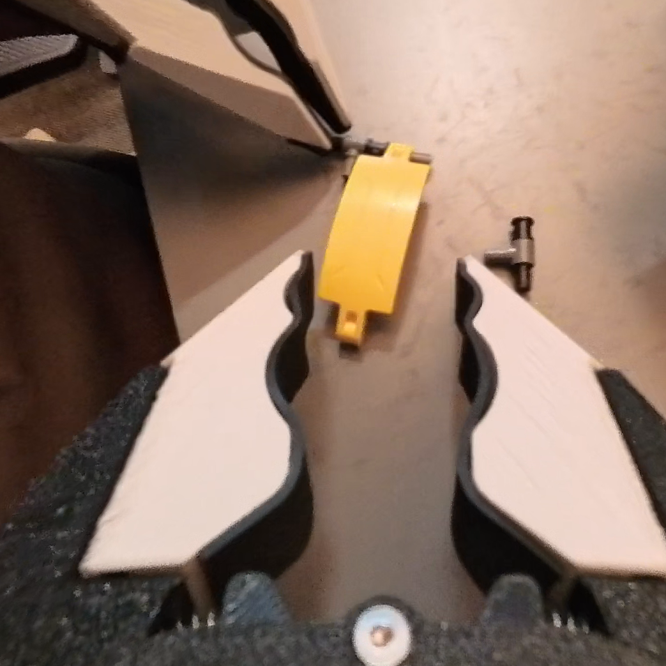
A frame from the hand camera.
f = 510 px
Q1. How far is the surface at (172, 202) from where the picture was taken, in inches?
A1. Around 7.6 inches.

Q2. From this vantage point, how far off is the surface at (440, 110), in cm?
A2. Approximately 17.9 centimetres.

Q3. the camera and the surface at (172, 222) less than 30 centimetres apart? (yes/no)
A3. Yes.

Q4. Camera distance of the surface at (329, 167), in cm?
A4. 18.3 centimetres, roughly.

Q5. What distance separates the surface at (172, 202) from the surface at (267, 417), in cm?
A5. Just about 13.4 centimetres.

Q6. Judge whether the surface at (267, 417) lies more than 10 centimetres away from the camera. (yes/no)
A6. No.

